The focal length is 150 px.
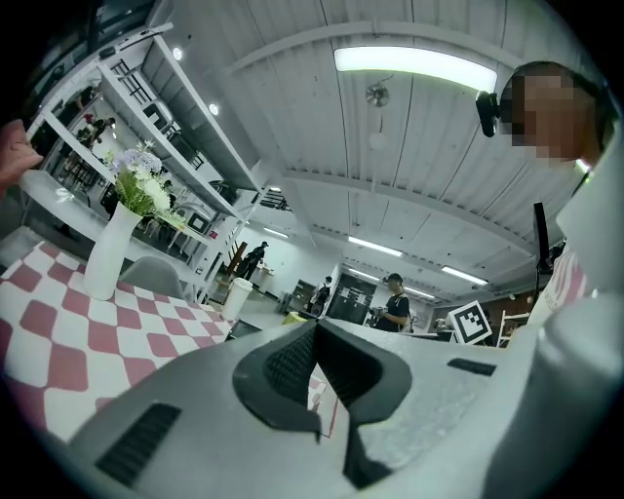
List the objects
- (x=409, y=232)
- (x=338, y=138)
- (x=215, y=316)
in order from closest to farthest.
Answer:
(x=215, y=316) → (x=338, y=138) → (x=409, y=232)

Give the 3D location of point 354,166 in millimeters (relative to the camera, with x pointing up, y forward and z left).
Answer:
(1242, 2059, -633)

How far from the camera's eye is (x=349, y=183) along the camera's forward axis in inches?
88.08

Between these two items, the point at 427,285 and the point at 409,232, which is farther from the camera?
the point at 427,285

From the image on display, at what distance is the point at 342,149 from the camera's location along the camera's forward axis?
1877 mm

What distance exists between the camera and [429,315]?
13.493ft

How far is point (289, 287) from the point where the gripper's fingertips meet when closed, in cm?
482.4

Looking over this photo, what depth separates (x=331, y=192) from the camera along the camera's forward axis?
2.84 m

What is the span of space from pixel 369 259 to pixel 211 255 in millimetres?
4417

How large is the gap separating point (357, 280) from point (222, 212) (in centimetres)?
448.8

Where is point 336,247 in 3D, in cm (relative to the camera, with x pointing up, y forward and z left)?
(-1.1, 476.9, -77.3)

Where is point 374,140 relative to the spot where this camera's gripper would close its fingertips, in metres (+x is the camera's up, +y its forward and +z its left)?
(1.162, 1.169, -0.636)

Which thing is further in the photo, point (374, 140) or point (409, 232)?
point (409, 232)

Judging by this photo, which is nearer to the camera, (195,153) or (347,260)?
(195,153)

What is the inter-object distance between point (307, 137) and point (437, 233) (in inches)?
113.84

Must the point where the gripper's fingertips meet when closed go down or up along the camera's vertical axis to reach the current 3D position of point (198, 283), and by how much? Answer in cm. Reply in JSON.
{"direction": "down", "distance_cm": 33.7}

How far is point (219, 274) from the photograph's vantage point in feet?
13.87

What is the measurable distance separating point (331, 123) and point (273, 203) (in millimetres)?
4382

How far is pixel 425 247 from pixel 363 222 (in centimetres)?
158.0

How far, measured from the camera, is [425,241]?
274.6 cm

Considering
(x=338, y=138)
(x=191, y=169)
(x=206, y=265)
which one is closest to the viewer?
(x=191, y=169)

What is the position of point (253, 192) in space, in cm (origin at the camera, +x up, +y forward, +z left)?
(82.8, 207.9, 91.6)

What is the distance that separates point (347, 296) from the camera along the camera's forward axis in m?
4.79

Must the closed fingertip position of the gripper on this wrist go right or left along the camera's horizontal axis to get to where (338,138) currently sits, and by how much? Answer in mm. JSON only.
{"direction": "right", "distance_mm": 343}

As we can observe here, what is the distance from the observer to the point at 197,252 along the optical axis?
166.7 centimetres

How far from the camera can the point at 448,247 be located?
2.49 m

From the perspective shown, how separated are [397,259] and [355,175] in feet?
9.03
